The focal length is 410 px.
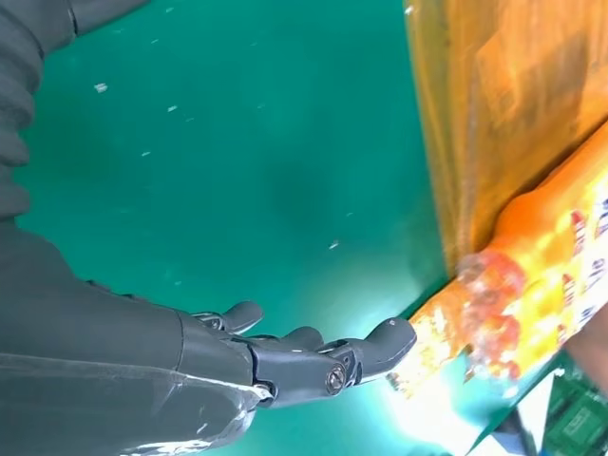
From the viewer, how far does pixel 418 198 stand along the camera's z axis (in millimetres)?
317

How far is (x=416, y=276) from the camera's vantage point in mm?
362

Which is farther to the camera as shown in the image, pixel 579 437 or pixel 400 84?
pixel 579 437

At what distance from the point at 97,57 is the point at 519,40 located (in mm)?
284

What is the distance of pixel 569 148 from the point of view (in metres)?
0.40

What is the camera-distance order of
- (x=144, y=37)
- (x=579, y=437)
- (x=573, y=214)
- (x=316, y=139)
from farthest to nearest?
(x=579, y=437)
(x=573, y=214)
(x=316, y=139)
(x=144, y=37)

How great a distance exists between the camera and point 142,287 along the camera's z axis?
0.23m

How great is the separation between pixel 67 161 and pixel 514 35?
30.2cm

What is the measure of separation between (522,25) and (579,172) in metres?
0.15

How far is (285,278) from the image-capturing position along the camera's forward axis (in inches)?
10.98

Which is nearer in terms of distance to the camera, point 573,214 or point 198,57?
point 198,57

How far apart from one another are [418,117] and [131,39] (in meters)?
0.19

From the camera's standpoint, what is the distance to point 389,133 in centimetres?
27.4

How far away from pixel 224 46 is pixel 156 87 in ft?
0.12

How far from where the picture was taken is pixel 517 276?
35.1cm

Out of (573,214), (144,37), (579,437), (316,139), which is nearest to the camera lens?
(144,37)

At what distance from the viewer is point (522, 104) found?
33.3 centimetres

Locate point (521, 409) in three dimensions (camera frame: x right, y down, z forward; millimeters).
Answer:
(368, 308, 678)

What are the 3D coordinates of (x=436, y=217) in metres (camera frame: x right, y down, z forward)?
(0.111, -0.009, 0.340)

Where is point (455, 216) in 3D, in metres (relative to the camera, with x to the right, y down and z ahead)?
(0.132, -0.010, 0.353)

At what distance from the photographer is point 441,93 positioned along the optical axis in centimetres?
28.3

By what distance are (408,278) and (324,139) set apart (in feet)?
0.55

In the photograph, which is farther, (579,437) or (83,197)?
(579,437)
